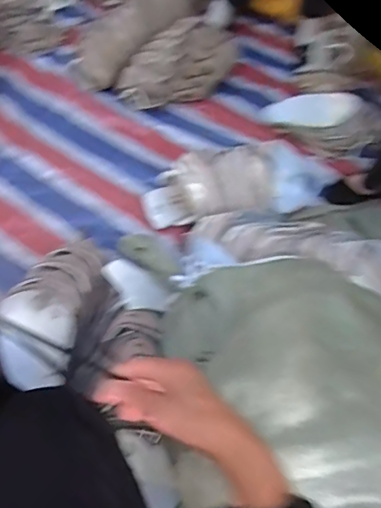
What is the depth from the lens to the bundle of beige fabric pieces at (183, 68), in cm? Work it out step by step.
Opposite edges: (136, 108), (222, 28)
Real span across the view ~ 33.9 cm
Apparent span = sqrt((222 - 136)**2 + (108 - 28)**2) = 117 px
Focal length ~ 460 px
Distance = focal length * real span / apparent span = 460 * 33.9 / 117 = 133.3 cm
